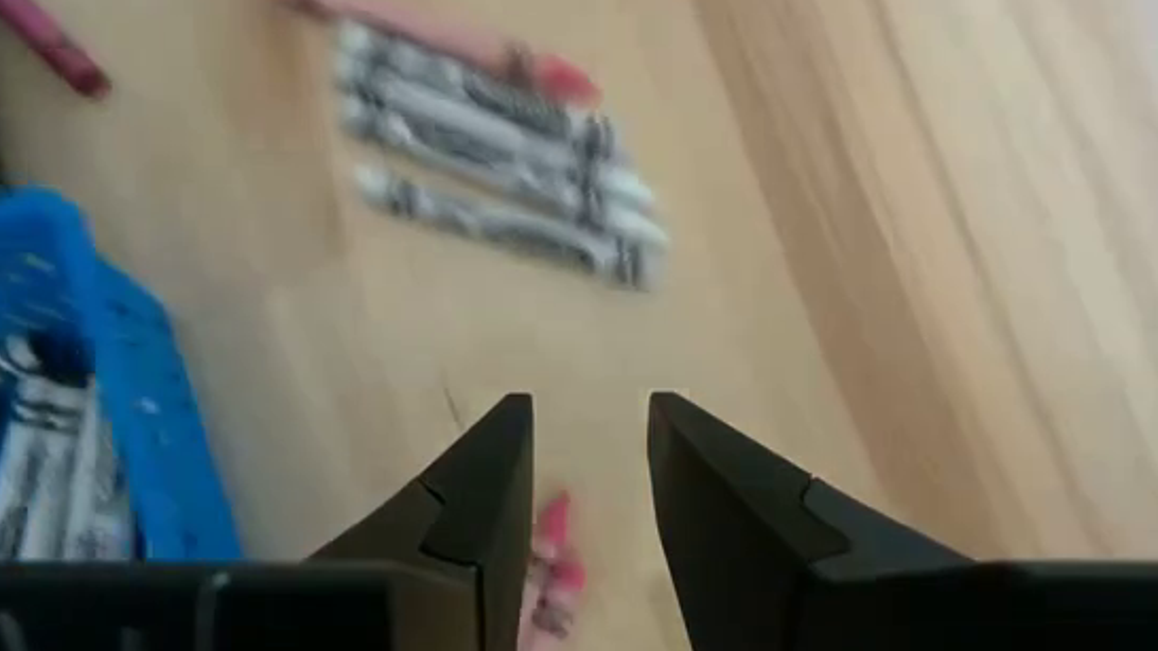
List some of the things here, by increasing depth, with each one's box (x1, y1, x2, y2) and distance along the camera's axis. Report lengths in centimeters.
- white crayon: [17, 384, 85, 562], 16.2 cm
- white crayon: [62, 384, 134, 562], 16.2 cm
- white crayon: [356, 165, 660, 288], 17.6 cm
- white crayon: [344, 93, 668, 248], 18.0 cm
- white crayon: [335, 57, 653, 210], 18.0 cm

